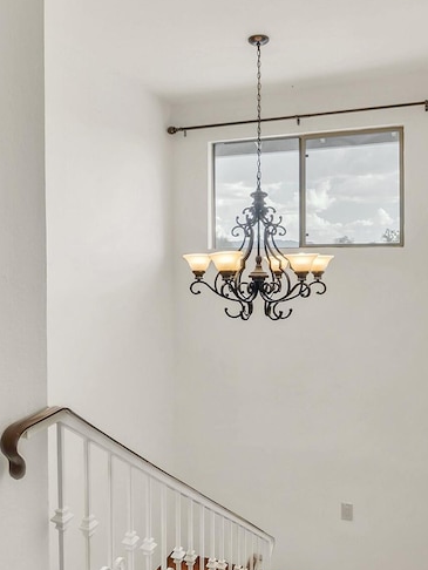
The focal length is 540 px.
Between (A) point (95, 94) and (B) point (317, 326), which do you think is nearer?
(A) point (95, 94)

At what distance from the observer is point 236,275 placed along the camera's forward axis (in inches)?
109

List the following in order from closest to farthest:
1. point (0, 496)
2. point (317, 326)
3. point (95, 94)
point (0, 496) → point (95, 94) → point (317, 326)

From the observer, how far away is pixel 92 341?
3.31 metres

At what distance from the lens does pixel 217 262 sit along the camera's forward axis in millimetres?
2704

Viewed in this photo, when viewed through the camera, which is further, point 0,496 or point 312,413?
point 312,413

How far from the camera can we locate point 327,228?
4.04 m

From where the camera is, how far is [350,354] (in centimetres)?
392

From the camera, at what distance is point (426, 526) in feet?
12.2

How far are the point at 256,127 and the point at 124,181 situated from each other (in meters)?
1.12

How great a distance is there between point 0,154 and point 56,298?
179 cm

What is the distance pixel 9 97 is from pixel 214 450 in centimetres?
355

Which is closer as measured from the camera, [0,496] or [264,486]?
[0,496]

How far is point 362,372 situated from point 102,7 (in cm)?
284

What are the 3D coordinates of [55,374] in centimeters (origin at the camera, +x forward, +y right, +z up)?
(294, -86, -49)

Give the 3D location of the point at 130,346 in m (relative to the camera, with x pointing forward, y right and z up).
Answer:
(3.76, -0.58, -0.43)

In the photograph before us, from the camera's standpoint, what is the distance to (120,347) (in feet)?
11.9

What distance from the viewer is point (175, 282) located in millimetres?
4395

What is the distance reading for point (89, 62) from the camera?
10.8 ft

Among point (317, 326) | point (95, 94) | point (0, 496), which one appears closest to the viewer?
point (0, 496)

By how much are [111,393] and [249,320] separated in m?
1.24

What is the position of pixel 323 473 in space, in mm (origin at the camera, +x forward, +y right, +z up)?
(3999, 815, -1407)

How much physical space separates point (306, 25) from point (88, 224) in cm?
167
